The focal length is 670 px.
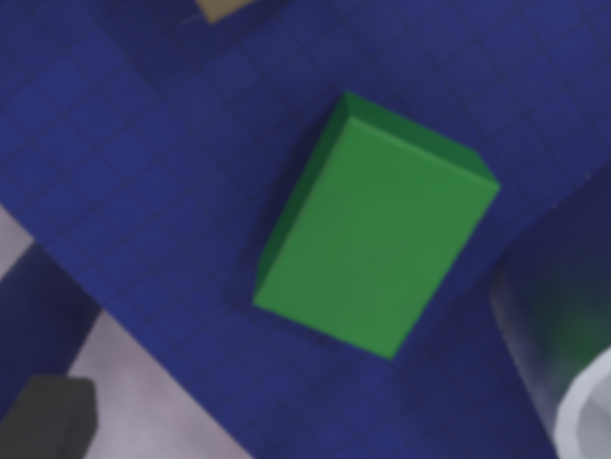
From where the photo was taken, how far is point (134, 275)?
0.685 ft

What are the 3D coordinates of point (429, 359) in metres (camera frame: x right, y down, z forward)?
(0.040, 0.042, 0.221)

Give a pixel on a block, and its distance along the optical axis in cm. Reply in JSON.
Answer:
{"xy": [372, 226], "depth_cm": 16.9}

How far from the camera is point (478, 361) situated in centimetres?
22.1

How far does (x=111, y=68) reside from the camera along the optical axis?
18.1 centimetres

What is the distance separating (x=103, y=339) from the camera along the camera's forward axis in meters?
0.697

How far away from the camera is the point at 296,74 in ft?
0.595

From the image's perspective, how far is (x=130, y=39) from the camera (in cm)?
17.8

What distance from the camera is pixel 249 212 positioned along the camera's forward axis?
19.9 centimetres

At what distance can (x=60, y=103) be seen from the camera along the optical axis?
7.30 inches
